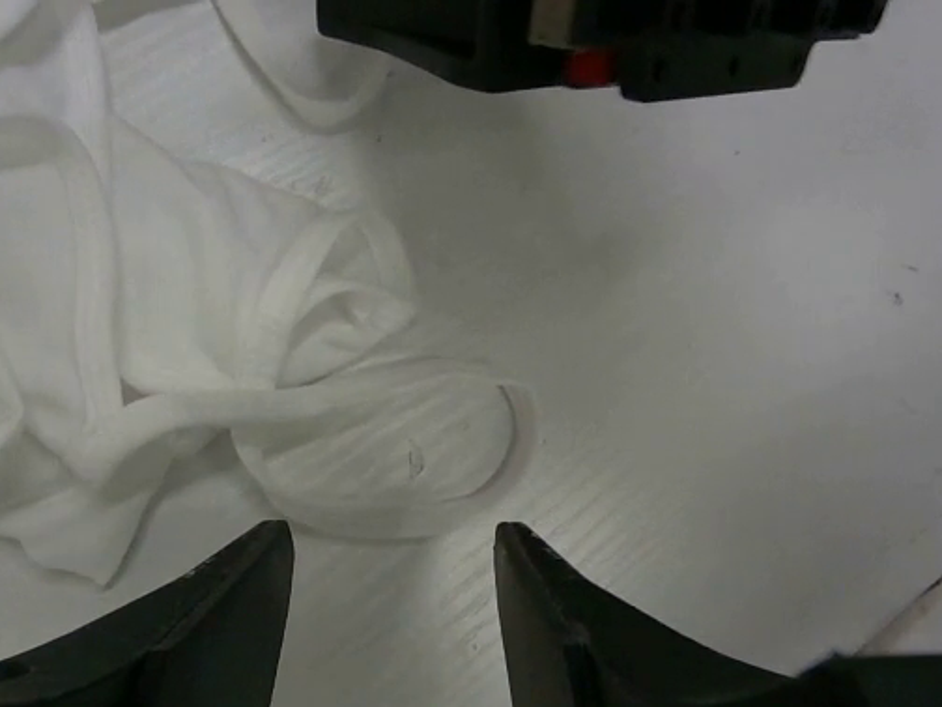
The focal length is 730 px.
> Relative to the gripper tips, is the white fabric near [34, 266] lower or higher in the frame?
higher
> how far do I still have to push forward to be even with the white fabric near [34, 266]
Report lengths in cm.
about 5.3 cm
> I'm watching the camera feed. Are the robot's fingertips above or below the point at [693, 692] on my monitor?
above
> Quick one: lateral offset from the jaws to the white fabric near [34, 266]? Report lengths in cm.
left: 7.9 cm
